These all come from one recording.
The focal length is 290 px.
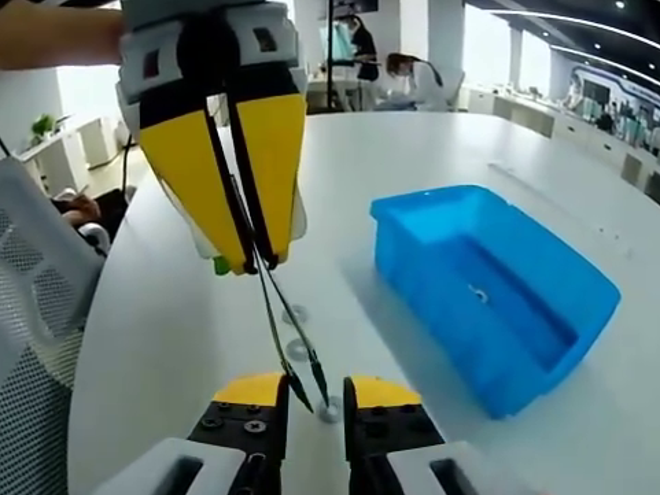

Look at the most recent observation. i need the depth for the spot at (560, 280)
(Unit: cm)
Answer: 16.8
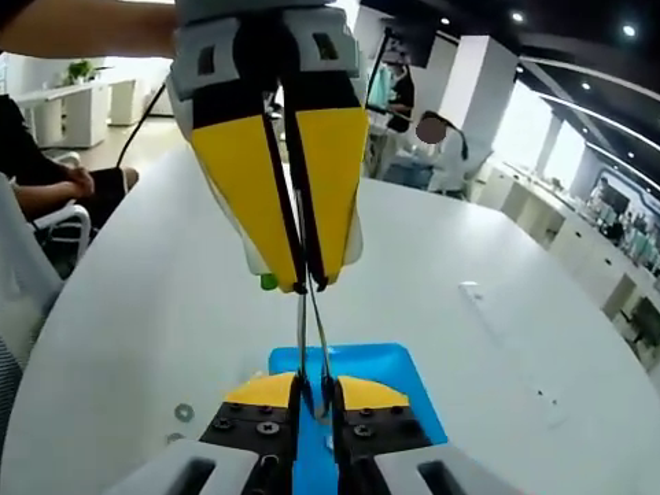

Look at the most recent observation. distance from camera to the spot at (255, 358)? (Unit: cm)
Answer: 25.1
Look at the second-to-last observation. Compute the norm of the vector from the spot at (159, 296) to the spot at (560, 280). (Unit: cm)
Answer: 30.8
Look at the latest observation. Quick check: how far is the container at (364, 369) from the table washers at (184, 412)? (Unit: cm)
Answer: 16.0
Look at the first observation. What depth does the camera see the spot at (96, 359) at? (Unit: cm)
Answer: 14.1
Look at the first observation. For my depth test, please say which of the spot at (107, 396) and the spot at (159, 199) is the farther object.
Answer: spot at (159, 199)
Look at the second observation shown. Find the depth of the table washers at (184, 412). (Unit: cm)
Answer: 18.3
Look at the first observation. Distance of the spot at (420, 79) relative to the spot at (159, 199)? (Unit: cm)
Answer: 225.4
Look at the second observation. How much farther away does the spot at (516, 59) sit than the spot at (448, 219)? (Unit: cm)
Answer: 215.3
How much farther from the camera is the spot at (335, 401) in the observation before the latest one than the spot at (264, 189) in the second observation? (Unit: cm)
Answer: 6.5
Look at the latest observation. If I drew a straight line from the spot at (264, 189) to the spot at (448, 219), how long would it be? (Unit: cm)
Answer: 72.3
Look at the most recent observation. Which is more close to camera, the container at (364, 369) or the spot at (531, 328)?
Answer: container at (364, 369)
